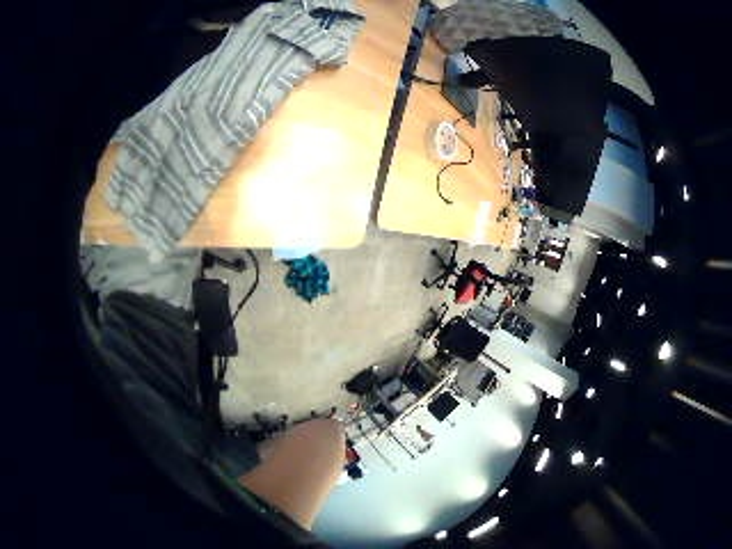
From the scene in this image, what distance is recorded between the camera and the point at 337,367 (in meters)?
1.733

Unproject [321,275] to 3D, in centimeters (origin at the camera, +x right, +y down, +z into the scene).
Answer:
(-33.3, 17.6, 118.7)

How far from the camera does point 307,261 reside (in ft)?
3.745

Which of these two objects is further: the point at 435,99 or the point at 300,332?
the point at 300,332

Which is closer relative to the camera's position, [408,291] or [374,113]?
[374,113]

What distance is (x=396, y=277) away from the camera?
5.805 ft

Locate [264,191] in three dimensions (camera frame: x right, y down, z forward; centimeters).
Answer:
(-14.2, -8.0, 20.9)

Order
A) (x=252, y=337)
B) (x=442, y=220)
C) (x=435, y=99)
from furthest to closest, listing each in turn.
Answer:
(x=252, y=337), (x=442, y=220), (x=435, y=99)

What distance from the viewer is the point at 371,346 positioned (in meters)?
1.936

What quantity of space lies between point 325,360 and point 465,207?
5.986ft

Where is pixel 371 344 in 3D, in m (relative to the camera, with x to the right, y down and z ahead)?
(0.024, 1.104, 1.918)

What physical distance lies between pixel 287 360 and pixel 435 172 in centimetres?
176.1

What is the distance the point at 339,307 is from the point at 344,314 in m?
0.103

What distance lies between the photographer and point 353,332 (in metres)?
1.684

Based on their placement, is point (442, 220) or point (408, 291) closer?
point (442, 220)

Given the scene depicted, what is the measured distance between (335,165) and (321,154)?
28 millimetres

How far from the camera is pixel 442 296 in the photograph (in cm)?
250.7

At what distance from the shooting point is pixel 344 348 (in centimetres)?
169.1

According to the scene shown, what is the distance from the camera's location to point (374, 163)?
0.945ft

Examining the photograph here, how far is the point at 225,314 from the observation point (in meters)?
0.336

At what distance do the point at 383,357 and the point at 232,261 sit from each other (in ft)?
7.083

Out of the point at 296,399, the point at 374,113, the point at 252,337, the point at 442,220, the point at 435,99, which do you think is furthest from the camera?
the point at 296,399

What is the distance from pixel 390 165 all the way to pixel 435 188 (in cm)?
18.0
